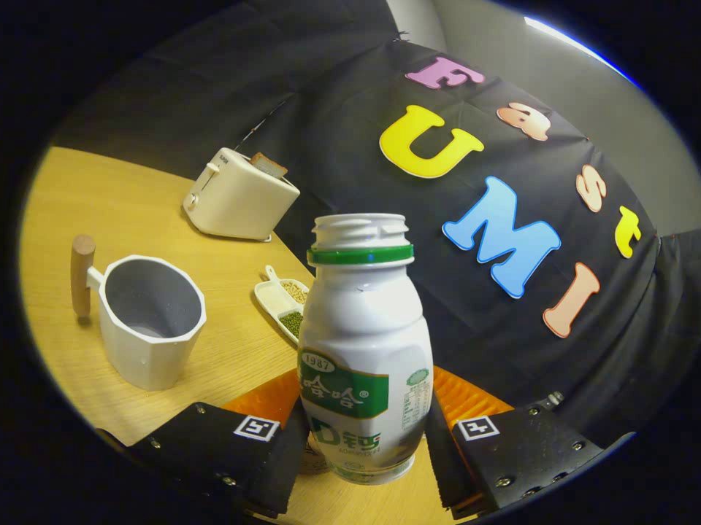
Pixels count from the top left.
Seen from the camera, the spot at pixel (293, 258) lies at a depth of 71.8 cm.
The camera is separated from the black cloth wall at (336, 110) by 78.7 cm.
Measured point to point, the black cloth wall at (336, 110) and the spot at pixel (396, 160) are 39.4 cm apart.
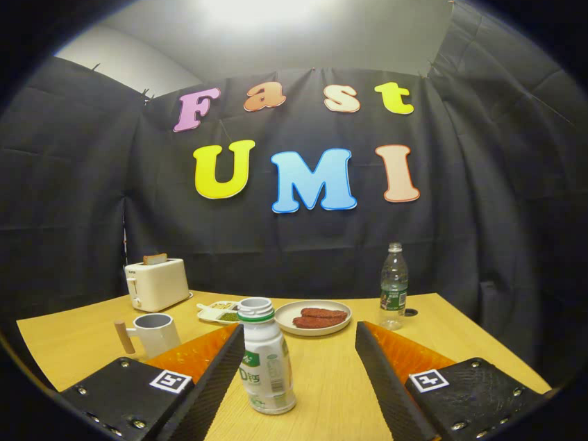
Seen from the camera, the spot at pixel (223, 212) lies at a depth of 98.1 cm.
The camera is separated from the spot at pixel (376, 194) by 87.9 cm.
Measured point to point, the spot at pixel (294, 366) and the plate at (312, 317) are 21.0 cm apart.
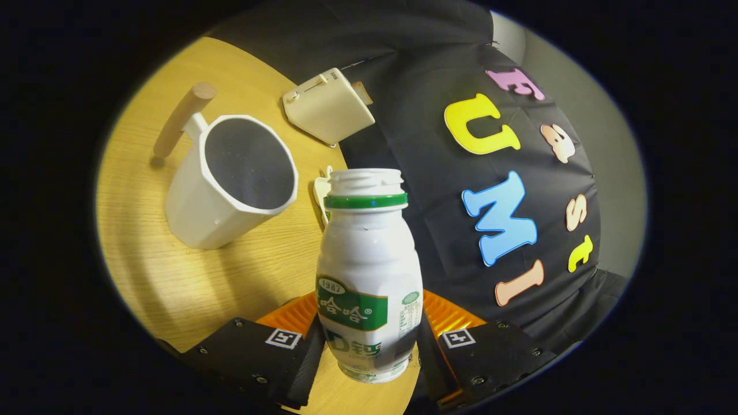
Seen from the camera, the bottle at (369, 271) lies at a depth of 7.5 cm.
The camera is separated from the black cloth wall at (426, 173) by 66.7 cm.
Measured point to point, the black cloth wall at (426, 173) and the bottle at (369, 271) are 65.8 cm apart.
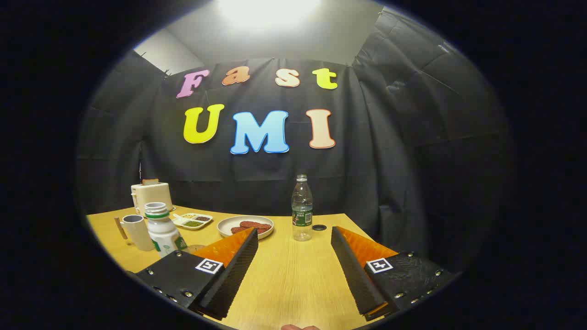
Seen from the camera, the spot at pixel (355, 197) lies at a depth of 84.3 cm.
The camera is separated from the plate at (229, 222) by 50.7 cm.
Measured point to point, the spot at pixel (317, 97) and the plate at (229, 222) are 96.3 cm apart.
